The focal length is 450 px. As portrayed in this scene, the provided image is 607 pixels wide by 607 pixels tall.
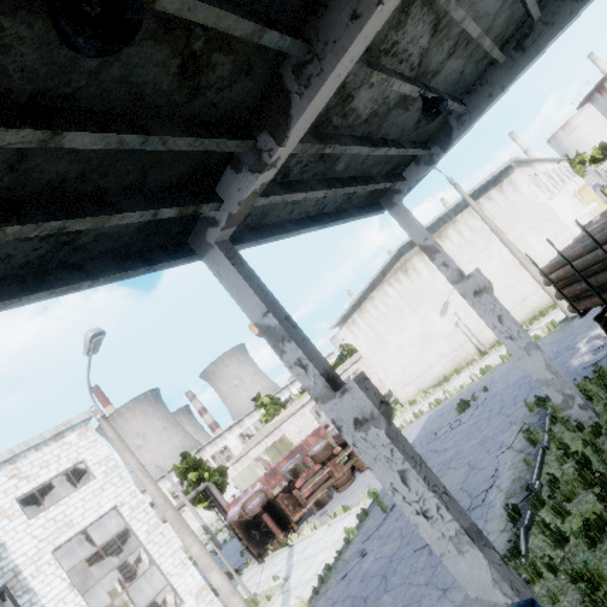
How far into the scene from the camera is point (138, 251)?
20.7ft

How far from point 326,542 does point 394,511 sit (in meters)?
4.47

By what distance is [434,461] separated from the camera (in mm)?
17522

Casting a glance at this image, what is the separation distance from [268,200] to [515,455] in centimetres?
1047

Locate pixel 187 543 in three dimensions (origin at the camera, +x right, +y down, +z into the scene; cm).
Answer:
(-318, 681, 1327)

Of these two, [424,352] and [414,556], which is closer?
[414,556]

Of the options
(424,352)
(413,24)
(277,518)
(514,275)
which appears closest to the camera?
(413,24)

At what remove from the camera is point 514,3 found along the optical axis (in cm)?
853

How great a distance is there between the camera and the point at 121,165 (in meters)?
4.90

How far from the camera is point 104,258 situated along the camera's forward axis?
5907 millimetres

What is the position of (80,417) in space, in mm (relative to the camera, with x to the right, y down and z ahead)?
(-10248, 5339, 22388)

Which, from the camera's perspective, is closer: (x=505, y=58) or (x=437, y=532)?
(x=437, y=532)

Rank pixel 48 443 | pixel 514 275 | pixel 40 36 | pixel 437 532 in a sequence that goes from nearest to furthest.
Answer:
pixel 40 36 < pixel 437 532 < pixel 48 443 < pixel 514 275

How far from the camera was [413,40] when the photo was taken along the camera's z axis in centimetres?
698

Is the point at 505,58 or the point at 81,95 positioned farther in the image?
the point at 505,58

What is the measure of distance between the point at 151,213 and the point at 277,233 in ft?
11.2

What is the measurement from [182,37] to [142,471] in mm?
12537

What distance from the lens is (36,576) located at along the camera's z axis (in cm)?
1822

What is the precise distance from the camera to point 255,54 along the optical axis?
16.2 feet

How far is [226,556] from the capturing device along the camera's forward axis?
34.8 meters

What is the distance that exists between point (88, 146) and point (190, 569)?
22.0m

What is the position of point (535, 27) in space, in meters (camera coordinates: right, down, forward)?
(5.06, -5.97, 9.35)

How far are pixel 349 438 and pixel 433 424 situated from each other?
17753mm
